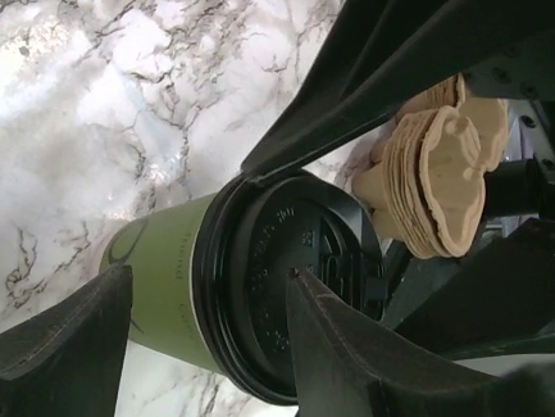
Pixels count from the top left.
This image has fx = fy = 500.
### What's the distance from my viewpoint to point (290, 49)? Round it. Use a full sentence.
The z-distance from the camera to point (290, 49) is 38 cm.

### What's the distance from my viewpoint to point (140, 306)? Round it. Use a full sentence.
The z-distance from the camera to point (140, 306) is 20 cm.

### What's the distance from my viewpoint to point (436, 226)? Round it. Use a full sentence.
The z-distance from the camera to point (436, 226) is 38 cm.

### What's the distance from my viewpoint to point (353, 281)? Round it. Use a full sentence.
The z-distance from the camera to point (353, 281) is 19 cm.

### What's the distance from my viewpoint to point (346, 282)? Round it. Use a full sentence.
The z-distance from the camera to point (346, 282) is 19 cm.

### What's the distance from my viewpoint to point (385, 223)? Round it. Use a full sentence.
The z-distance from the camera to point (385, 223) is 43 cm.

